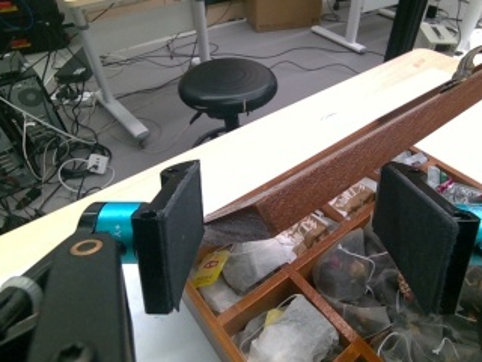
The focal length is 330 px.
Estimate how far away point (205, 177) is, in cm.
39.7
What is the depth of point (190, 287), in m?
0.228
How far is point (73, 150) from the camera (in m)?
1.450
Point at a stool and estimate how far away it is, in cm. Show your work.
Position in the image: (228, 86)
Edge pixels: (192, 107), (271, 74)
Size in pixels = √((271 - 192)² + (107 - 74)²) = 86 px
Actual size ≈ 27.3 cm
Depth = focal length × actual size / size in pixels = 330 × 27.3 / 86 = 104.8 cm
